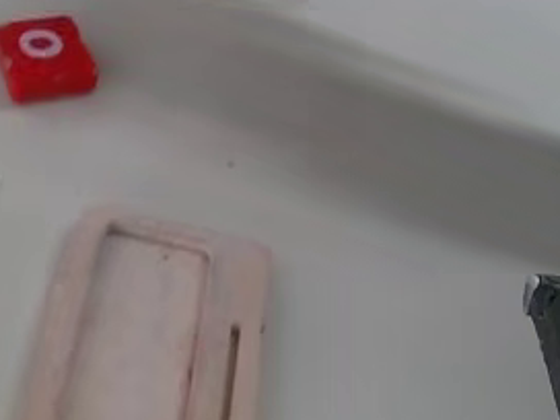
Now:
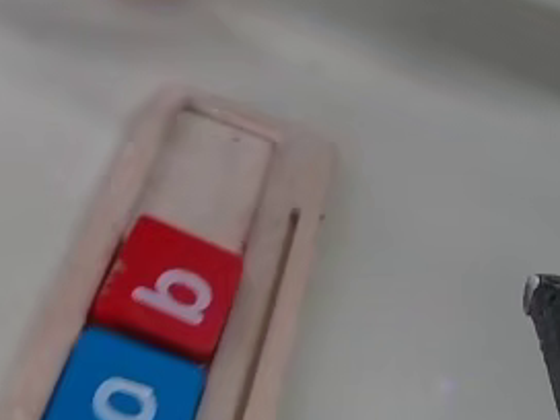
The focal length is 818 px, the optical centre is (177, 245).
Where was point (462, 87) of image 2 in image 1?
[381, 156]
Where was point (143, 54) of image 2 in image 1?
[60, 179]
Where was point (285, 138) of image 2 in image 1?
[215, 247]
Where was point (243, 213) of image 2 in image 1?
[184, 337]
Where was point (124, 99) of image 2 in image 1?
[48, 233]
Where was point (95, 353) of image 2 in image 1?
out of view
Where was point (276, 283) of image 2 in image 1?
[227, 406]
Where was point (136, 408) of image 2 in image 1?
out of view
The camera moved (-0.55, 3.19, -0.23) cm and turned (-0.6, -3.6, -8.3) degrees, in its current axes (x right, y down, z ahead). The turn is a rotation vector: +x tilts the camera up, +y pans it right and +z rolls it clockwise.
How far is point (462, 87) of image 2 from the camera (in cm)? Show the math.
Match in image 1: (381, 156)
Lens distortion: small
With the camera's turn undone = (381, 156) rotated by (0.6, 3.6, 8.3) degrees = (448, 180)
Shift in y = 180 - 87 = 93 px
Pixels from centre = 180 - 245 = -65 px
Depth = (focal length · move down - pixels from centre · move ahead) / shift = (818 · 3.19 - (-65) · (-0.23)) / 93 = (2609.42 - 14.95) / 93 = 2594.47 / 93 = 27.9 cm
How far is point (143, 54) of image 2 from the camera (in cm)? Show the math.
Match in image 1: (60, 179)
Lens distortion: small
With the camera's turn undone = (60, 179) rotated by (0.6, 3.6, 8.3) degrees = (123, 158)
Shift in y = 158 - 54 = 104 px
Pixels from centre = 158 - 245 = -87 px
Depth = (focal length · move down - pixels from centre · move ahead) / shift = (818 · 3.19 - (-87) · (-0.23)) / 104 = (2609.42 - 20.01) / 104 = 2589.41 / 104 = 24.9 cm
